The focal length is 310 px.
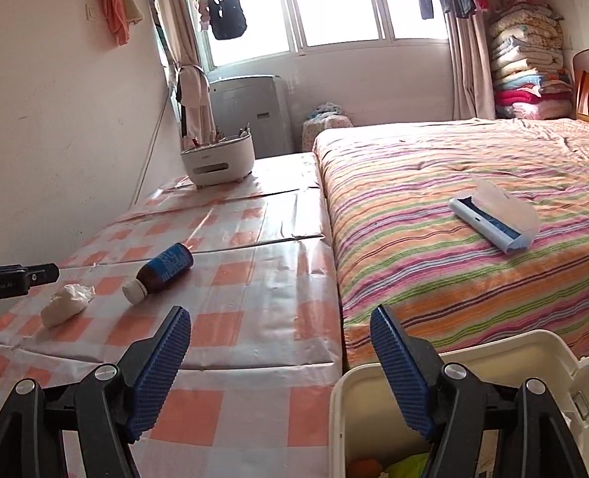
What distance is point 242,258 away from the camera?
0.441 meters

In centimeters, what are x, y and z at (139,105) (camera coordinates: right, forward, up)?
(-71.8, 119.2, 62.6)

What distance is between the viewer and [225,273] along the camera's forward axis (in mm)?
410

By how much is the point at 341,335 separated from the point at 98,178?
1.009 metres

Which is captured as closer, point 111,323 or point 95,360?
point 95,360

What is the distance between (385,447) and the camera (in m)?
0.250

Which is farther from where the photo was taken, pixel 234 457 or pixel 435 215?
pixel 435 215

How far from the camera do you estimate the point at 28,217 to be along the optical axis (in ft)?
1.934

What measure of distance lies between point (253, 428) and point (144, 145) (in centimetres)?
136.1

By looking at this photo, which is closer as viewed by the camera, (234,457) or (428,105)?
(234,457)

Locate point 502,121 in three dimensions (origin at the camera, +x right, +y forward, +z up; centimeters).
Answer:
(114.9, 128.8, 63.4)

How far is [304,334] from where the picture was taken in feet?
0.918

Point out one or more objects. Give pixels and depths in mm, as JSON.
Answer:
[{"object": "bottle", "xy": [160, 271], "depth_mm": 379}]

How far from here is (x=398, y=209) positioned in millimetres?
482

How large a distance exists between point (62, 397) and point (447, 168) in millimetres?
737

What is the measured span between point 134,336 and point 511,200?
1.654 feet

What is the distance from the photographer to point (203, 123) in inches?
66.70

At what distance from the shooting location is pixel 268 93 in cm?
197.5
